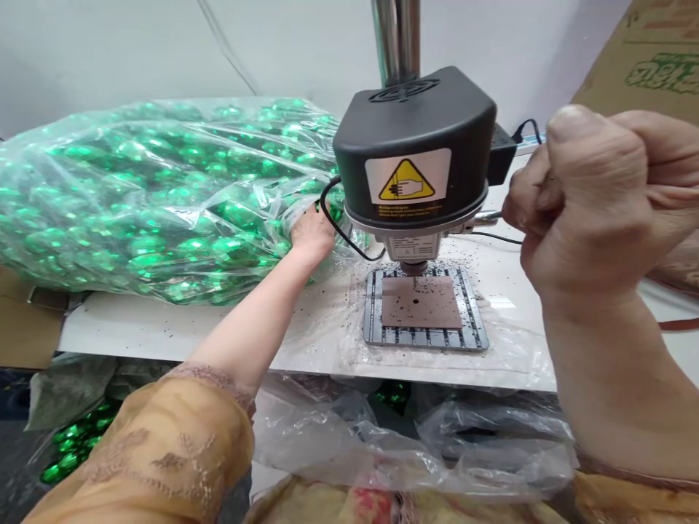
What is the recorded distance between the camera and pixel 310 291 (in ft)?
1.533

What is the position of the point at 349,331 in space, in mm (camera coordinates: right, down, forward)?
(-2, 157, 389)

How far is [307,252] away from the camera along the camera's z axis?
12.89 inches

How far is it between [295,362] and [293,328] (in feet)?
0.242

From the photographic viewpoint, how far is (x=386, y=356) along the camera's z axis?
0.348m

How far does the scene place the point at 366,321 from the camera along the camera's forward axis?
376 mm

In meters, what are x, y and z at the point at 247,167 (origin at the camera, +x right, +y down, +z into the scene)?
(-0.200, -0.244, 0.432)

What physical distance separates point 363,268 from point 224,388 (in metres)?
0.332

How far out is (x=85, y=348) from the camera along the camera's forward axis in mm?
494

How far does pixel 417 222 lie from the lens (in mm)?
136

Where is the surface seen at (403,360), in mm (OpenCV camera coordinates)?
(77, 193, 340)

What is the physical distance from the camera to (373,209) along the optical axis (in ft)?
0.454

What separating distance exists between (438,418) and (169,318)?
1.969ft

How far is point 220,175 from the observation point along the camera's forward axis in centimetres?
38.5

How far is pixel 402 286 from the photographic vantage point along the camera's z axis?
0.394 m
